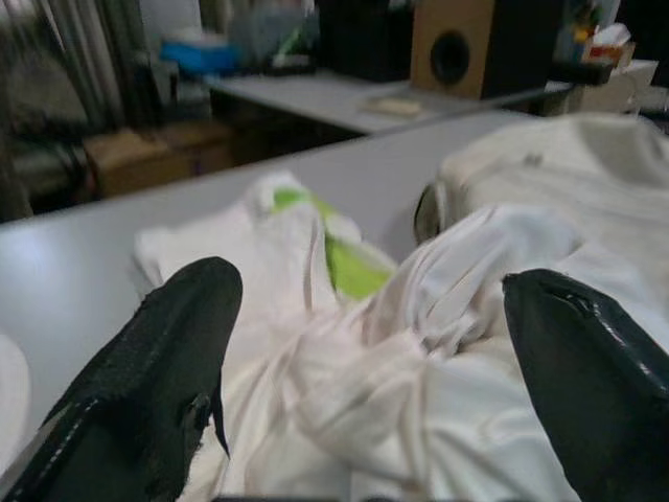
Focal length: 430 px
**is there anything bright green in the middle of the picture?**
yes, there is

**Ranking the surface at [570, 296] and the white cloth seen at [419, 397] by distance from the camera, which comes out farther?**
It would be the white cloth seen at [419, 397].

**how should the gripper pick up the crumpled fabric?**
pinch a loose fold and lift gently

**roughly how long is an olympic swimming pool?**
an olympic swimming pool is 50 metres long.

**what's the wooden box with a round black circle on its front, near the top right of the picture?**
a speaker

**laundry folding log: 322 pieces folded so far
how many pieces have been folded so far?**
322 pieces have been folded so far.

